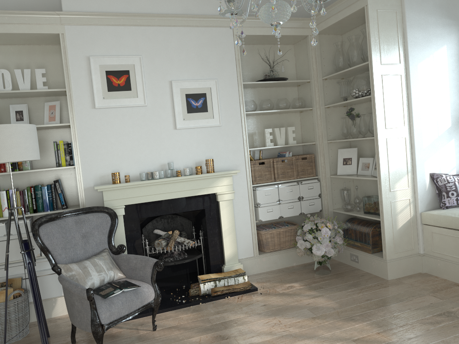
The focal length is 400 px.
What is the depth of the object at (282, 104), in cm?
469.9
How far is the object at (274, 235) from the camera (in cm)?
470.6
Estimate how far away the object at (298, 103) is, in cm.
477.1
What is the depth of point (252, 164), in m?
4.529
